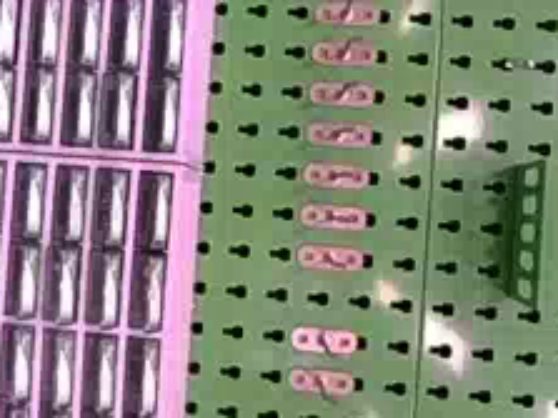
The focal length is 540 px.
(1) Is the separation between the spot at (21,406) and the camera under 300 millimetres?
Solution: No
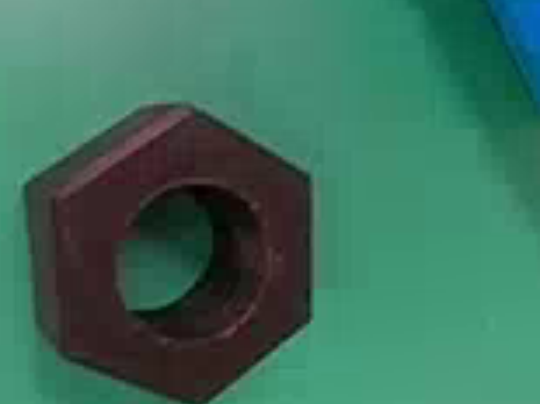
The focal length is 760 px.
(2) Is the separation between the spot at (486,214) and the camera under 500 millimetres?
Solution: Yes
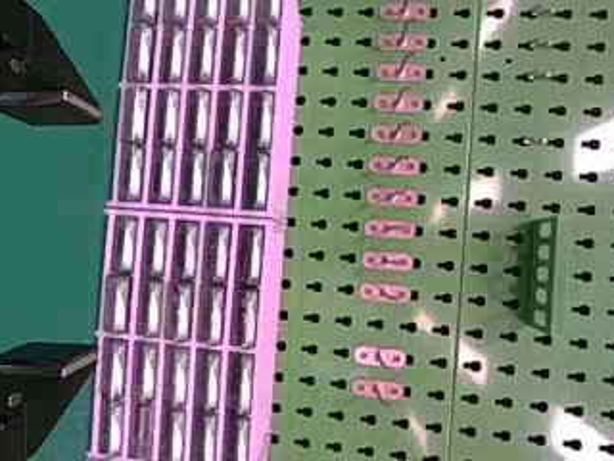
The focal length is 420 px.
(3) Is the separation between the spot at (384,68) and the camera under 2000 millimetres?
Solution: Yes
